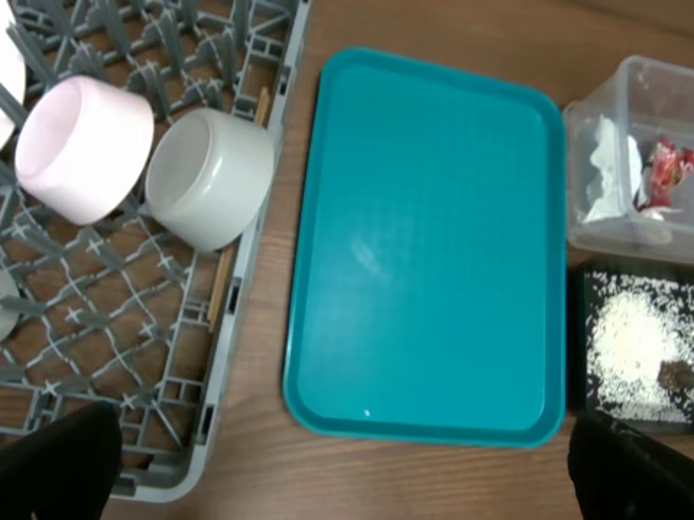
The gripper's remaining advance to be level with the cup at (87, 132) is 276 millimeters.
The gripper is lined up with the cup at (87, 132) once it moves 189 millimeters to the left and 7 millimeters up.
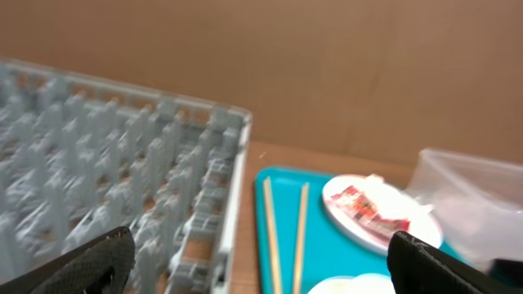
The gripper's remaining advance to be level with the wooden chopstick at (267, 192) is 292 millimeters.
